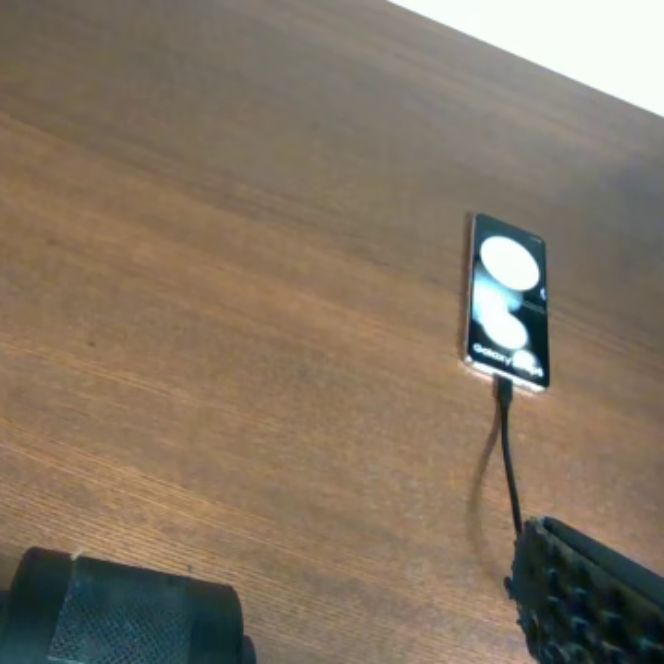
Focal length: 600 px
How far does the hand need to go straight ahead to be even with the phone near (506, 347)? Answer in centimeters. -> 34.2 cm.
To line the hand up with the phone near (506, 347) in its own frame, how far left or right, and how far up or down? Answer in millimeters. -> Right by 202 mm; down by 143 mm.
